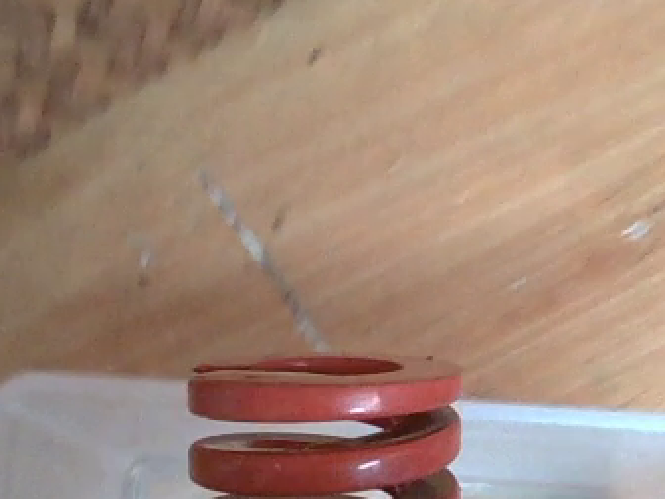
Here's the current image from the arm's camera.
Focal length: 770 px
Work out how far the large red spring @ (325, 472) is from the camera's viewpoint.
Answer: 69 mm.
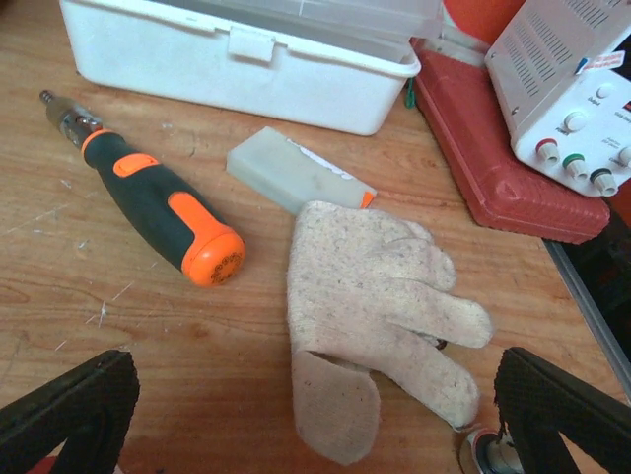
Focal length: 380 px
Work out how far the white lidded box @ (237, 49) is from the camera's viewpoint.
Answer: 268 mm.
